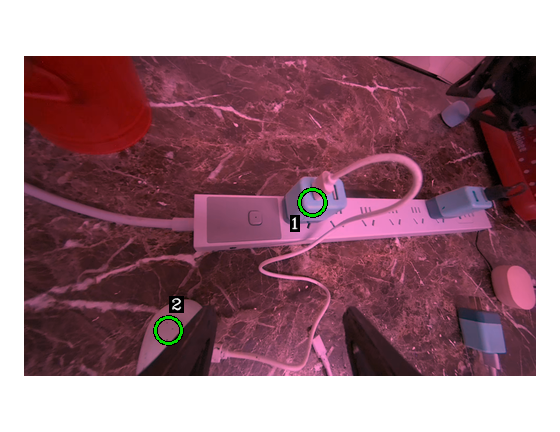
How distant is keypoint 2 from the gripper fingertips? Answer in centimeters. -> 8.7
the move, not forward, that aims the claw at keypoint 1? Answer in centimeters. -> 2.6 to the right / 3.6 up
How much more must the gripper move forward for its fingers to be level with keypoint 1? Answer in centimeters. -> 6.1
